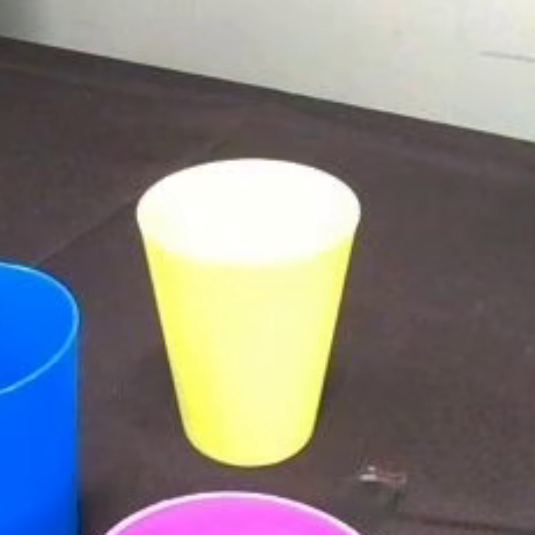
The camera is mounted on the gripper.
Actual length of the yellow-green plastic cup at pixel (x=250, y=236), please. Answer in cm. -> ~9.5 centimetres
Would the yellow-green plastic cup at pixel (x=250, y=236) go between two walls 11 centimetres apart? Write 1 for yes and 0 for no. -> 1
Checking: how far is the yellow-green plastic cup at pixel (x=250, y=236) from my camera right now in cm? -> ~29.4 centimetres
